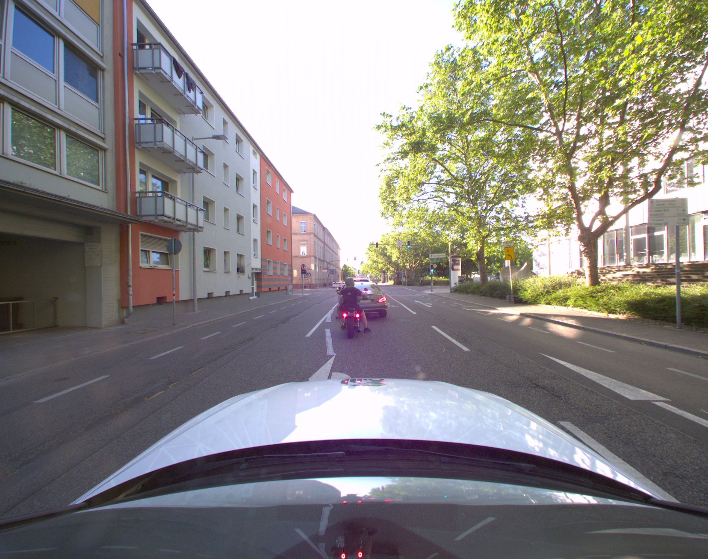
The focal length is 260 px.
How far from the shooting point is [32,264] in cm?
908

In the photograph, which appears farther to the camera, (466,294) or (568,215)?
(466,294)

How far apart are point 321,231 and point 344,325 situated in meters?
52.5

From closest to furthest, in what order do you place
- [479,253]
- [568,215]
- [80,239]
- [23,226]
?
[23,226] → [80,239] → [568,215] → [479,253]

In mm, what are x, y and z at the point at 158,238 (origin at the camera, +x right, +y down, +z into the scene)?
(-8731, -1677, 11534)

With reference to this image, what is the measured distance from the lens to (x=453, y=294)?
23.8 m

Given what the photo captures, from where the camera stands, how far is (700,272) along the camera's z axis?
12.8m

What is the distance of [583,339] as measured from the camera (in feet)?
22.0

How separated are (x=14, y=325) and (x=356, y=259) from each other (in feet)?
148

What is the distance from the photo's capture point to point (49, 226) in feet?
25.8

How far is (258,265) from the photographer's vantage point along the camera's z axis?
2176 cm

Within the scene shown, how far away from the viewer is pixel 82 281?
9.07 meters

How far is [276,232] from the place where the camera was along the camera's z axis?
26.3 m

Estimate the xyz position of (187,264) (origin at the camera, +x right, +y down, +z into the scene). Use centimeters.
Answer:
(-835, -66, 1289)

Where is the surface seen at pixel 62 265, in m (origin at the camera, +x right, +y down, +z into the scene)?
(-10.17, -0.40, 9.08)

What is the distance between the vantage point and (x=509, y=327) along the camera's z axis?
8379 mm

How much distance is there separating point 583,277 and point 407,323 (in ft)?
33.4

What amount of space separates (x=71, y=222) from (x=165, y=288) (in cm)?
406

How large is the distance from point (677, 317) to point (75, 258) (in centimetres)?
1856

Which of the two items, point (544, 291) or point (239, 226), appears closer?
point (544, 291)

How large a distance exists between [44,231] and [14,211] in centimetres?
118

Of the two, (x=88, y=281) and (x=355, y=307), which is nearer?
(x=355, y=307)

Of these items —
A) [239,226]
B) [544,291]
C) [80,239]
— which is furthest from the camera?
[239,226]
